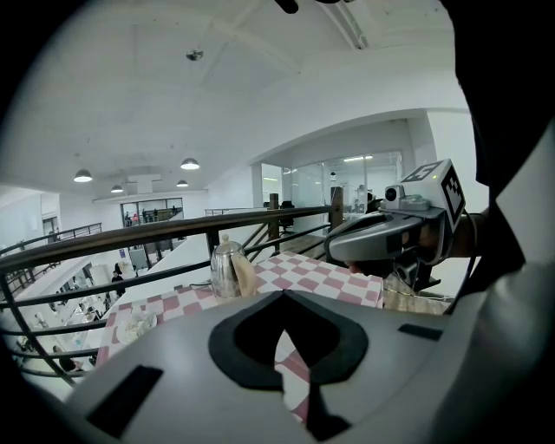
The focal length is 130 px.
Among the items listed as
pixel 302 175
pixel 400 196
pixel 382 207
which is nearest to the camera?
pixel 400 196

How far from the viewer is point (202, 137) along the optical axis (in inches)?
129.31

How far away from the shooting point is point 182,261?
1.633 m

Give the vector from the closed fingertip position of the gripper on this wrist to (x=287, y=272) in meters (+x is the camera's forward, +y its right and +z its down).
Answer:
(0.519, 0.030, 0.190)

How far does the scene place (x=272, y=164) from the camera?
12.837 feet

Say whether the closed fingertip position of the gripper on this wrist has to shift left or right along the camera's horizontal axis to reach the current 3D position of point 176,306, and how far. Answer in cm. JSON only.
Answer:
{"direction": "left", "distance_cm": 38.4}

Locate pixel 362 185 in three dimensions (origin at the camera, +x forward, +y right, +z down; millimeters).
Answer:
(3165, 2279, -1069)

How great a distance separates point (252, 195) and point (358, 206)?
3012 mm

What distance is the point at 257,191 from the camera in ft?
12.121

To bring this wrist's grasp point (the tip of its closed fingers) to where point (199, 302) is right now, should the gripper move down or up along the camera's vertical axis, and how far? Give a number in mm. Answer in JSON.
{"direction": "down", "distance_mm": 239}

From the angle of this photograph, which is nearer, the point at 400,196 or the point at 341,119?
the point at 400,196

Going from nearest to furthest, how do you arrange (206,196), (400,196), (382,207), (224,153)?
1. (400,196)
2. (382,207)
3. (224,153)
4. (206,196)

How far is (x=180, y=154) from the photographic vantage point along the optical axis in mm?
3805

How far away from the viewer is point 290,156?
3754 mm

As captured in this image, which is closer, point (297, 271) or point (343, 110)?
point (297, 271)

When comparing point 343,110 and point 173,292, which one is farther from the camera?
point 343,110

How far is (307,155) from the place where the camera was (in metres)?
3.562

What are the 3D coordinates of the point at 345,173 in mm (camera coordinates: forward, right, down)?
(3466, 1927, -1473)

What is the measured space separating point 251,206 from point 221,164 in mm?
1855

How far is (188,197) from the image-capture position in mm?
5683

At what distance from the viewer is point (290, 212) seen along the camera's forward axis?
40.72 inches

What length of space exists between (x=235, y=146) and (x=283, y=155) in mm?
1389

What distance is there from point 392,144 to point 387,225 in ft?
11.488

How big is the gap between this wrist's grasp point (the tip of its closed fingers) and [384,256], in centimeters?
9.7

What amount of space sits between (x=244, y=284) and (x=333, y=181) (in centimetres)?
167.7

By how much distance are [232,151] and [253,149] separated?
1007 millimetres

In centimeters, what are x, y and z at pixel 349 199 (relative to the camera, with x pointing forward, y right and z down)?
(353.4, 202.3, -73.2)
